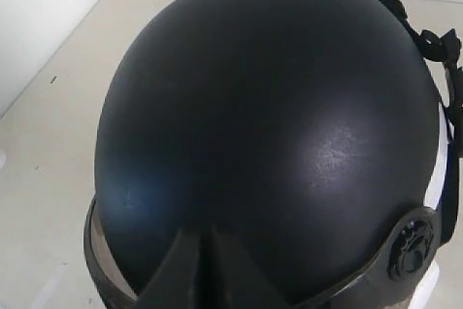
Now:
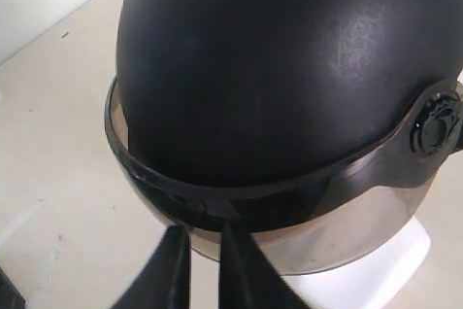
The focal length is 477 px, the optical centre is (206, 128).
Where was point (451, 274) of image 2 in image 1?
out of view
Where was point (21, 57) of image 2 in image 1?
[16, 111]
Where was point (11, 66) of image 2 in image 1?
[8, 122]
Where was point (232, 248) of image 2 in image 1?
on the gripper
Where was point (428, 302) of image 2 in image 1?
out of view
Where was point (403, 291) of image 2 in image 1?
out of view
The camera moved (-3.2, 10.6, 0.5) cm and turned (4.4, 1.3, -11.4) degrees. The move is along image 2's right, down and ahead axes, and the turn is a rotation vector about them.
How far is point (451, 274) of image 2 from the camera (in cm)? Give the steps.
Match in image 1: out of view, so can't triangulate
Depth: about 48.0 cm
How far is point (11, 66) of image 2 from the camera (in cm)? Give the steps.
Match in image 1: (8, 122)
Lens distortion: small
With the camera's turn undone = (8, 122) rotated by (-4.4, -1.3, 11.4) degrees = (-3, 118)
Parallax in y = 118 - 66 = 52 px
Pixels from centre = 118 - 128 = -10 px
Depth = (focal length * move down - pixels from centre * move ahead) / parallax = (477 * 10.6 - (-10) * 0.5) / 52 = (5056.2 - (-5)) / 52 = 5061.2 / 52 = 97.3 cm
